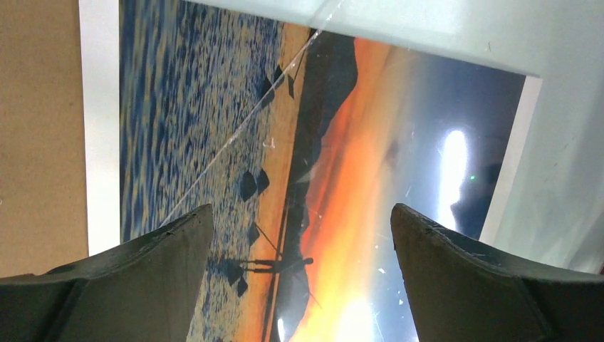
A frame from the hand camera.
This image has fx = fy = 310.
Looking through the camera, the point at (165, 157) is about 0.177 meters away.
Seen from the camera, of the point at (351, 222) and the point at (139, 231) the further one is the point at (351, 222).
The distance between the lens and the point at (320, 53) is 0.182 meters.
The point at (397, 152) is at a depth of 0.214 meters.
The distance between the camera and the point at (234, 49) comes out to 0.170 meters.
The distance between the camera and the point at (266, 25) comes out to 0.171 meters.
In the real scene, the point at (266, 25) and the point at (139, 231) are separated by 0.143 meters, point to point.
